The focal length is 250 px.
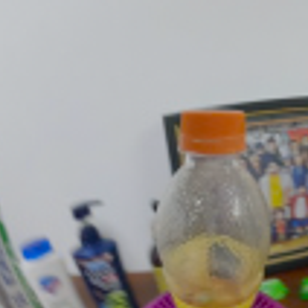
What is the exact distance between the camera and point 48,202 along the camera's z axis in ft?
2.08

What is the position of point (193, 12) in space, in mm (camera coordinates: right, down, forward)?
(70, -329, 518)

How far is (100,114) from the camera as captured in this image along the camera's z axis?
57.8 centimetres

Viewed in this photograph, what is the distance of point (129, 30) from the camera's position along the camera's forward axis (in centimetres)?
55.0

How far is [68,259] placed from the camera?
0.65m

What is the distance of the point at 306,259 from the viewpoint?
0.42 m

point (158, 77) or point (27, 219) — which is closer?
point (158, 77)

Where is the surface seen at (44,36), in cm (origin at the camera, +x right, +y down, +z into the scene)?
(-32.1, -33.1, 59.9)

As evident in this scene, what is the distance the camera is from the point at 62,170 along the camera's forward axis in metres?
0.61

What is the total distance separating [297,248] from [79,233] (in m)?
0.42

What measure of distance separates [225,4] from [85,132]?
0.44 m

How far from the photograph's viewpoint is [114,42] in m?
0.56

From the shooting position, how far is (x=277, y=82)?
495 mm

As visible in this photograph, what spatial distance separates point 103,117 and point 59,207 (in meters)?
0.26

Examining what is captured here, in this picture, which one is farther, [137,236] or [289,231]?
[137,236]

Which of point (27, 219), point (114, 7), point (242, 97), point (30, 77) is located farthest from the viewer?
point (27, 219)

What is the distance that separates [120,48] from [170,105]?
0.615 feet

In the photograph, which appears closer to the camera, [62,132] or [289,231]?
[289,231]

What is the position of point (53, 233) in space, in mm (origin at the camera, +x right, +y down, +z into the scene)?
(-288, 205, 642)

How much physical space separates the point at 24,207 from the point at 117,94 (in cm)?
41.4

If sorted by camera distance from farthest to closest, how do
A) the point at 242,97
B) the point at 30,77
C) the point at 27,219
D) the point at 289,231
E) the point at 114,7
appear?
the point at 27,219 → the point at 30,77 → the point at 114,7 → the point at 242,97 → the point at 289,231

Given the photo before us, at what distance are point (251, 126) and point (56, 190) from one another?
1.607 feet

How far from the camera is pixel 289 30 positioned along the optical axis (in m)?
0.48
